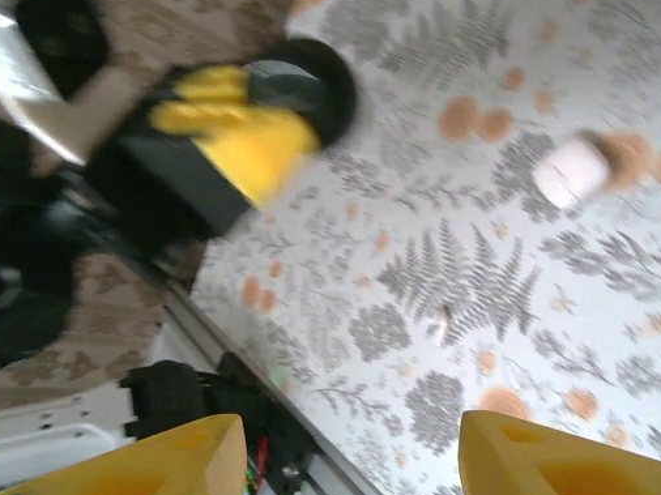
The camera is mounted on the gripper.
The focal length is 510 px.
Query: Less than 20 cm from the camera: is that where pixel (227, 423) is? Answer yes or no.
Result: yes
Query: what's the gap in depth from pixel (81, 84) to pixel (119, 320)
Result: 57.7 cm
Query: At what distance from the camera does the small pale block at (572, 173) appear?
Result: 33.7 cm
Query: Can you tell me which is farther away, pixel (494, 84) or pixel (363, 84)?
Result: pixel (363, 84)
